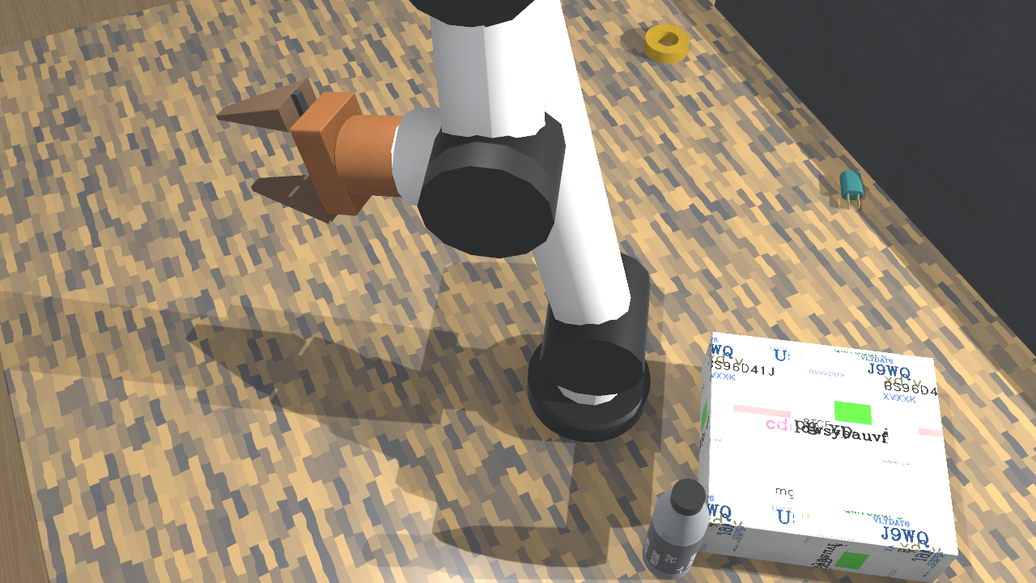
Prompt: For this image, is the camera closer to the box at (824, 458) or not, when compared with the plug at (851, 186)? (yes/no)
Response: Yes.

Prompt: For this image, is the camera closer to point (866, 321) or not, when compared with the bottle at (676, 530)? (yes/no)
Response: No.

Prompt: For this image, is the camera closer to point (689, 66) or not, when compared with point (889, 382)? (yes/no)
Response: No.

